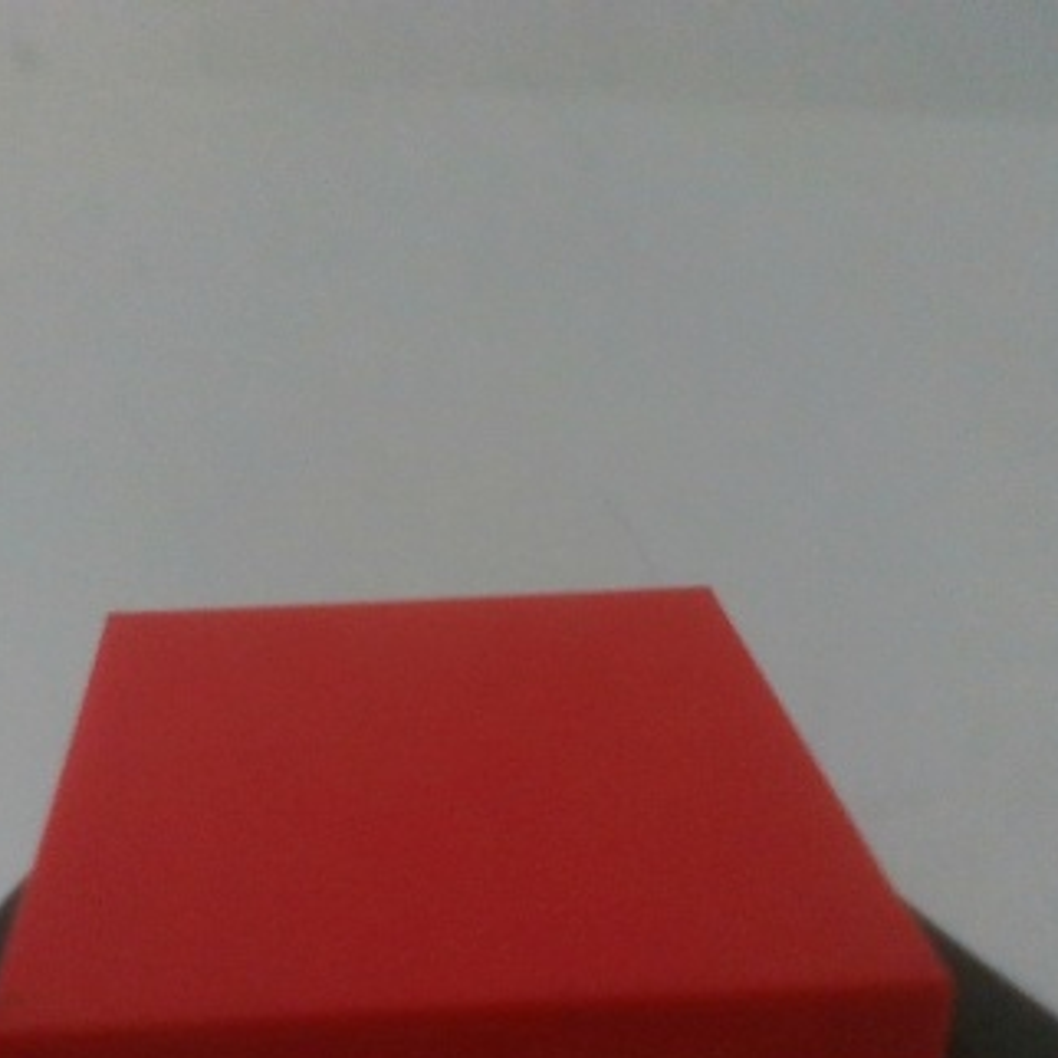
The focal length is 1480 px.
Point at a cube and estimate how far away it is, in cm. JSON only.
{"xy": [455, 872], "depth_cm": 8.7}
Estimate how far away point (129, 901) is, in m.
0.09
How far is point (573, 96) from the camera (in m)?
0.20
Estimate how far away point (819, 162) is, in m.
0.21
